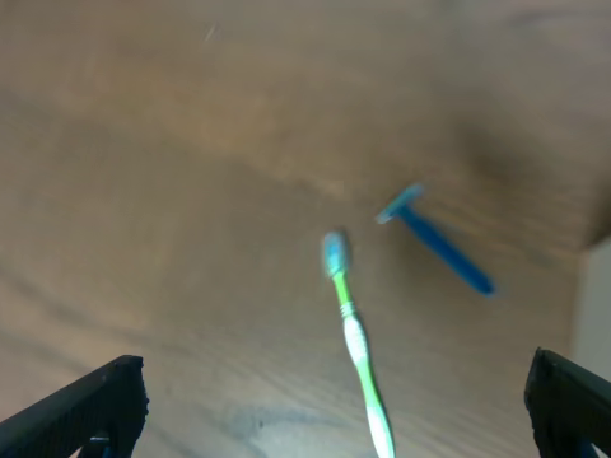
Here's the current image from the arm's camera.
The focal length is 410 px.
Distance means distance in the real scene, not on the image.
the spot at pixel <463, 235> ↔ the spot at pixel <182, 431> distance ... 29 cm
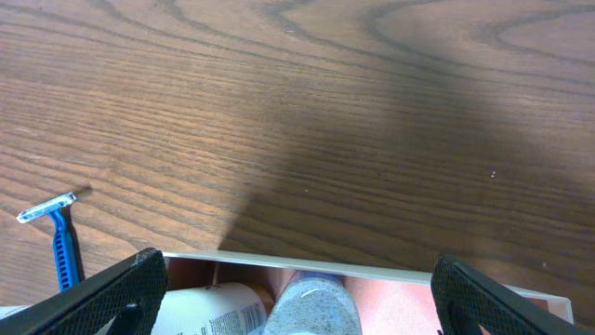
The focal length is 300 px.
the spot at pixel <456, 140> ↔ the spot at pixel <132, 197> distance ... 27 cm
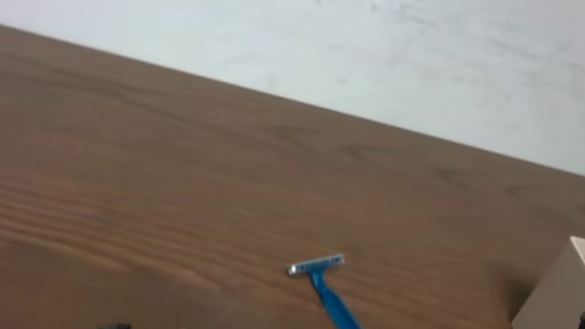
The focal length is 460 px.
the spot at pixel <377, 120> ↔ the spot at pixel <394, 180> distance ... 14 cm
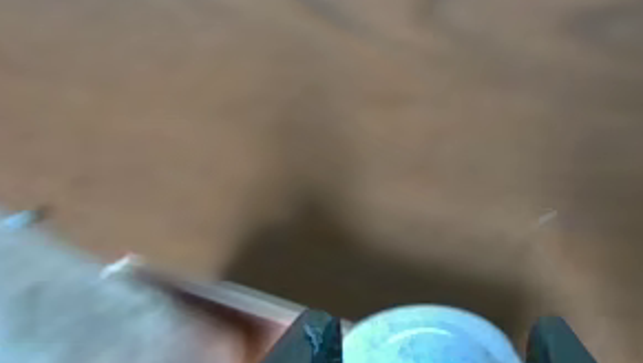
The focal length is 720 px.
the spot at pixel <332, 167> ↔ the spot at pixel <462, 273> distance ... 11 cm
